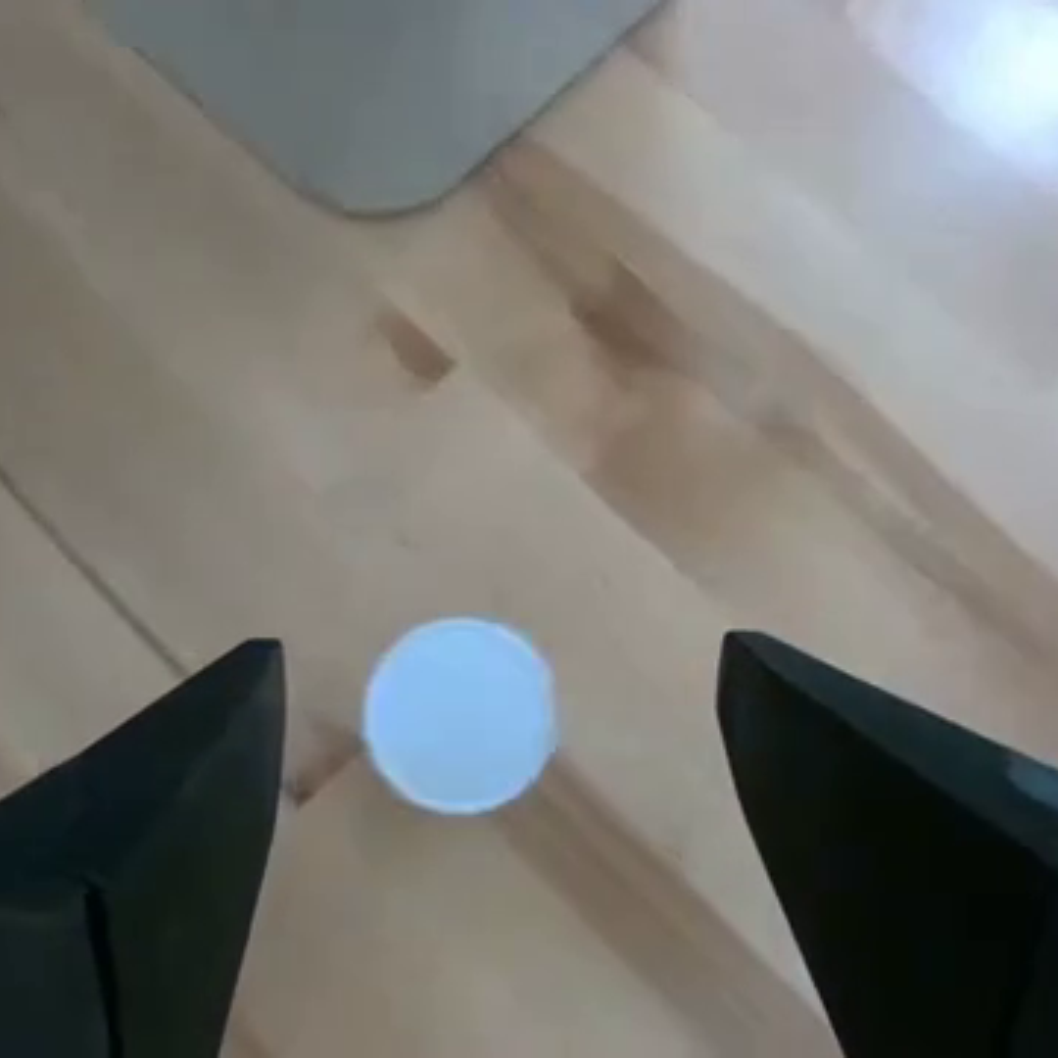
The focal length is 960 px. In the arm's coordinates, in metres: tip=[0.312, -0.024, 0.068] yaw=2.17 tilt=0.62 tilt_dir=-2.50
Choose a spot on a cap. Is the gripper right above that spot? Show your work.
Cap: pixel (459, 715)
Where the gripper would land: (515, 700)
Gap right in the picture: about -0.008 m
Gap up in the picture: about -0.002 m
Picture right, in the arm's axes = (cos(yaw), sin(yaw)) = (cos(2.17), sin(2.17)) = (-0.564, 0.826)
Picture up, in the arm's axes = (-sin(yaw), cos(yaw)) = (-0.826, -0.564)
Move = gap right * picture right + gap up * picture up = -0.008 * (-0.564, 0.826) + (-0.002) * (-0.826, -0.564) = (0.006, -0.005) m
Target = tip + move = (0.312, -0.024) + (0.006, -0.005) = (0.318, -0.029) m
Distance to move = sqrt(0.006^2 + (-0.005)^2) = 0.008 m
Lined up (within 0.02 m)? 0.008 < 0.02, so yes
